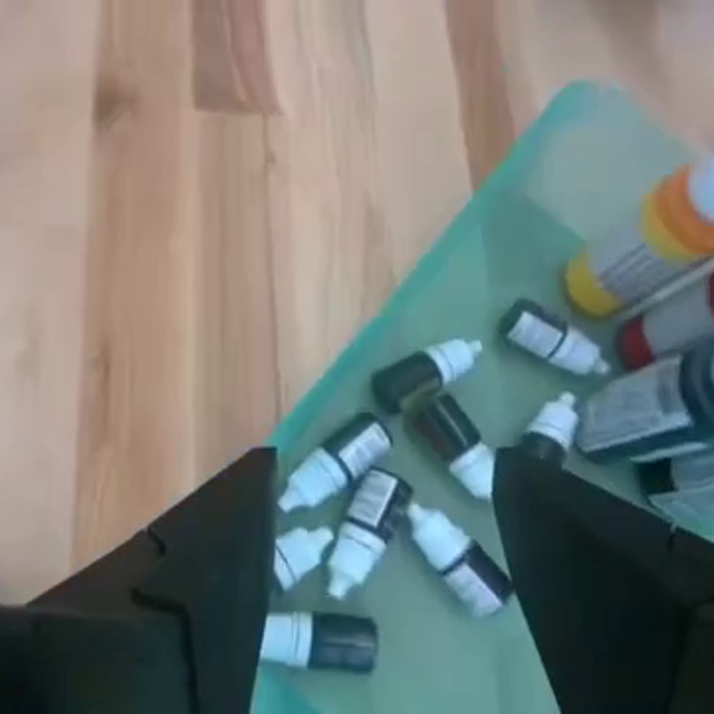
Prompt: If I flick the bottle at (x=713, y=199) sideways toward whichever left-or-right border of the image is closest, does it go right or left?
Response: right

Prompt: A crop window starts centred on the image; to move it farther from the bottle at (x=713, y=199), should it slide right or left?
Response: left

